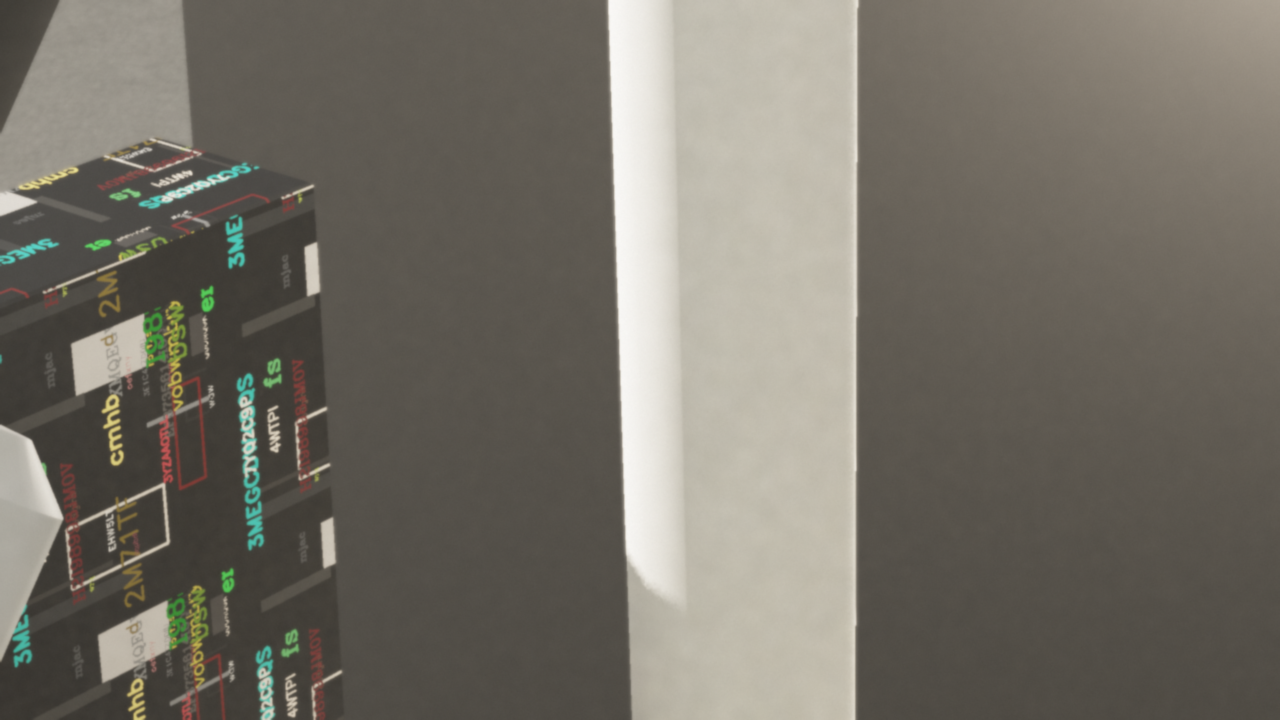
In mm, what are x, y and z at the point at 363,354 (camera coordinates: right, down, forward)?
(-106, -2, 1225)

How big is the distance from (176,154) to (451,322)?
420mm

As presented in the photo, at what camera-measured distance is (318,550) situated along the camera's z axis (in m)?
0.814

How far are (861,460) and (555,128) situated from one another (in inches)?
6.78

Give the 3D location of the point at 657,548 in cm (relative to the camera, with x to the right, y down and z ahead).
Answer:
(0.4, 3.9, 65.1)

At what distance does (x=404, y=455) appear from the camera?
124.0 centimetres

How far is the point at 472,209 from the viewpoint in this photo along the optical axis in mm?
1193

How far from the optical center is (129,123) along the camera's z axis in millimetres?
4285

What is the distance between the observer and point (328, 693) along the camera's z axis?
2.727 ft

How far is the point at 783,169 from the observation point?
60.8 centimetres

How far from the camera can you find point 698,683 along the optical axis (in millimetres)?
659

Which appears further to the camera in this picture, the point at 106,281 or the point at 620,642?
the point at 620,642

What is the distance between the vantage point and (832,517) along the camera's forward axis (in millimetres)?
648

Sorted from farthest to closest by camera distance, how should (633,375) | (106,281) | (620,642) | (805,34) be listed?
1. (620,642)
2. (106,281)
3. (633,375)
4. (805,34)

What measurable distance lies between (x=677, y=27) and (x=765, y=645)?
13.5 cm

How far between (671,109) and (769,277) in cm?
3.9

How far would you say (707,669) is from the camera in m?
0.657

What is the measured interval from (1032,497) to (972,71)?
170mm

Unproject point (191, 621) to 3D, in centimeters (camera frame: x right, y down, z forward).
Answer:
(-11.0, 6.4, 78.3)

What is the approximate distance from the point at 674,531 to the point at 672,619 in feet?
0.069

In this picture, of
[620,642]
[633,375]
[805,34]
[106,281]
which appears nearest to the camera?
[805,34]

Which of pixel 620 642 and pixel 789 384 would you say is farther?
pixel 620 642

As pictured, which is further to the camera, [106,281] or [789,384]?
[106,281]
